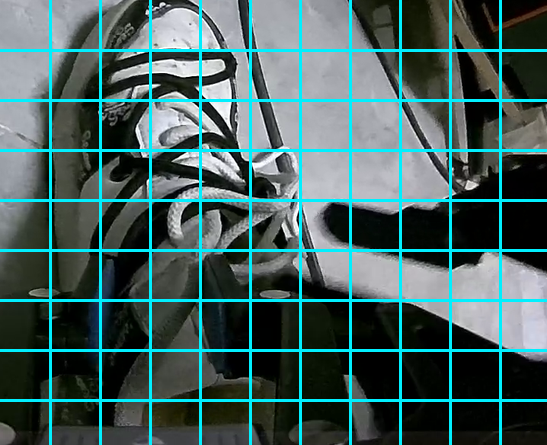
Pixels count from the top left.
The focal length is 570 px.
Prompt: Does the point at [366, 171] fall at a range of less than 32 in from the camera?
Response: yes

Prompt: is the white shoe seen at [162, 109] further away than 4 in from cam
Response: yes

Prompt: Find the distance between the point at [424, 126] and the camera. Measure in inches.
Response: 27.3

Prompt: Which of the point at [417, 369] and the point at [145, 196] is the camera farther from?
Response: point at [145, 196]

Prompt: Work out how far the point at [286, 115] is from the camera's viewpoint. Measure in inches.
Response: 17.1

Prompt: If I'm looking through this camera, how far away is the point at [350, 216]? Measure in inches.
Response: 8.3

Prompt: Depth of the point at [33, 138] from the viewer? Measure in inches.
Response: 9.9

